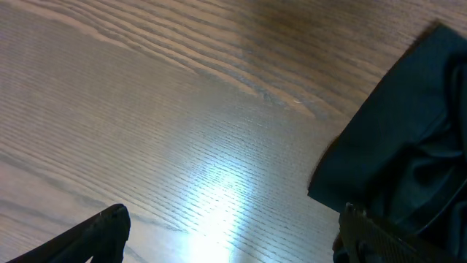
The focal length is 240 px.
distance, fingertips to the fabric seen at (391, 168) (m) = 0.224
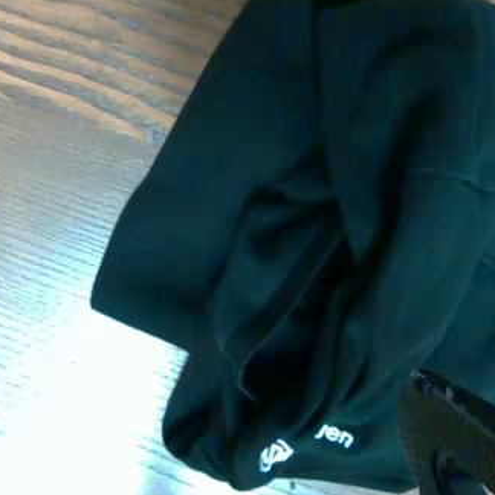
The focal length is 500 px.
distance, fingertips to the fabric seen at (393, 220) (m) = 0.160
